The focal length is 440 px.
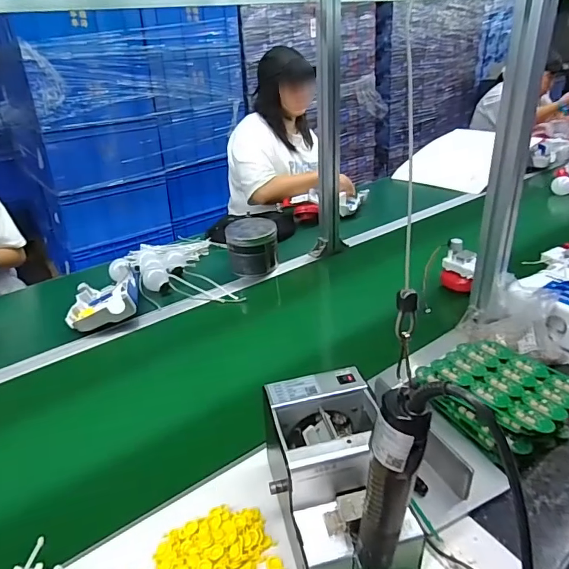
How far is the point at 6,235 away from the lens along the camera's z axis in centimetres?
119.5

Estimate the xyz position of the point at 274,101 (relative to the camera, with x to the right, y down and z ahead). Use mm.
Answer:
(-38, -617, 1429)

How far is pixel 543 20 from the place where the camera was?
0.610 metres

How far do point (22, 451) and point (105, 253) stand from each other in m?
1.431

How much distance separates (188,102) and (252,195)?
3.193ft

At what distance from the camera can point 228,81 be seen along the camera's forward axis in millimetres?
2087

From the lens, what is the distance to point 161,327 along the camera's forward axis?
0.916 m

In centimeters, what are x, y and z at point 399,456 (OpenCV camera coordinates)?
(8.7, 13.0, 35.7)

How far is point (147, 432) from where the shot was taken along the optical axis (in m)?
0.848

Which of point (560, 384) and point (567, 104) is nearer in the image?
point (560, 384)

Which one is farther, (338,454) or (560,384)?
(560,384)

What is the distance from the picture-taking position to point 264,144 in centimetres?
143.4

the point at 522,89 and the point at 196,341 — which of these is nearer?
the point at 522,89

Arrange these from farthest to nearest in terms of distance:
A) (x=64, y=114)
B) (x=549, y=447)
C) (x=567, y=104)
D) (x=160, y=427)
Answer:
(x=567, y=104), (x=64, y=114), (x=160, y=427), (x=549, y=447)

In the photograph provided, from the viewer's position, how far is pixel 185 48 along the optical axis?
1919mm

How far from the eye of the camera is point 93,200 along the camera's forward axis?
1.899 metres

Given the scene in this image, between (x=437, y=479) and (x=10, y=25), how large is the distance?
207.6 centimetres

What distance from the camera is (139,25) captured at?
1755mm

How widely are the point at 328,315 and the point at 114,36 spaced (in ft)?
4.835

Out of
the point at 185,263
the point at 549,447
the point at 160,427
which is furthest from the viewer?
the point at 185,263

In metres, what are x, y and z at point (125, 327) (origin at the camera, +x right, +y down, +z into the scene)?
(-0.344, 0.091, 0.932)

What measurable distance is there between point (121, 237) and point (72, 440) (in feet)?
4.696

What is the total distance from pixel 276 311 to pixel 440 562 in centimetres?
71.5
